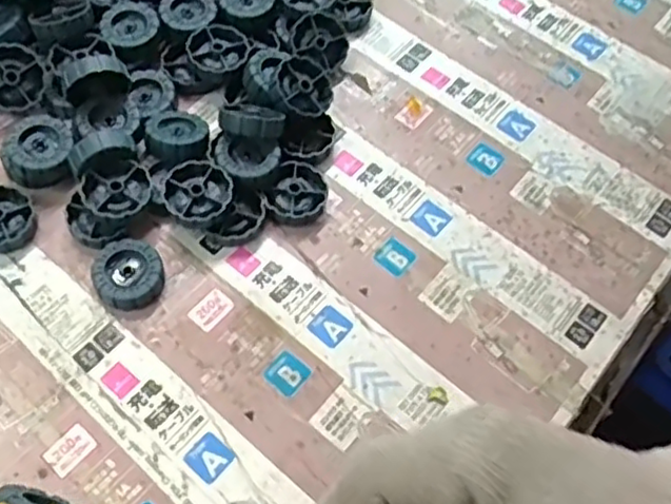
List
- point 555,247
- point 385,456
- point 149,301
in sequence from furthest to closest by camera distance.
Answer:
point 555,247 > point 149,301 > point 385,456

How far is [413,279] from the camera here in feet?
1.344

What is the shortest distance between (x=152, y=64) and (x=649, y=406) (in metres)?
0.761

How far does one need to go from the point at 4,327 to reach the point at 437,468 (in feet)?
0.805

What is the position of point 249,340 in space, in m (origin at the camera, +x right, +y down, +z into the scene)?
(-0.047, 0.048, 0.380)

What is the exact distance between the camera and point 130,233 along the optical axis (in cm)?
39.7

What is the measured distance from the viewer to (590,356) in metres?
0.397

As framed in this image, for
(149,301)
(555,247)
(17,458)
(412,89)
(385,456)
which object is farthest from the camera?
(412,89)

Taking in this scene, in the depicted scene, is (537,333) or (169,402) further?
(537,333)

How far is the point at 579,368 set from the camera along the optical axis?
0.393 meters

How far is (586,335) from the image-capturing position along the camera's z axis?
403 millimetres

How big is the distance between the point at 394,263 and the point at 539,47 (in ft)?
0.651

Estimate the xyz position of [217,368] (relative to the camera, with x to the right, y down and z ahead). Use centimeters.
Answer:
(-6.3, 6.2, 37.0)

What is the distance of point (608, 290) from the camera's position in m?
0.416

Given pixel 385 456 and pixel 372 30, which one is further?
pixel 372 30

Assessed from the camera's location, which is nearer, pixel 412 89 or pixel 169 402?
pixel 169 402

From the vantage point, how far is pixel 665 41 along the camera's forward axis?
508mm

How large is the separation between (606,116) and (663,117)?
36 millimetres

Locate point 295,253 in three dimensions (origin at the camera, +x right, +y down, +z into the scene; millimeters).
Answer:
(-24, 1, 409)

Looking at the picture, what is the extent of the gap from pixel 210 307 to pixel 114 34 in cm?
19.4

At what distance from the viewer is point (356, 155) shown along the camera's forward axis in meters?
0.445

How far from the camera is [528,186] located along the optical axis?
447 millimetres

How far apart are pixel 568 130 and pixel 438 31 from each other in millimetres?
116
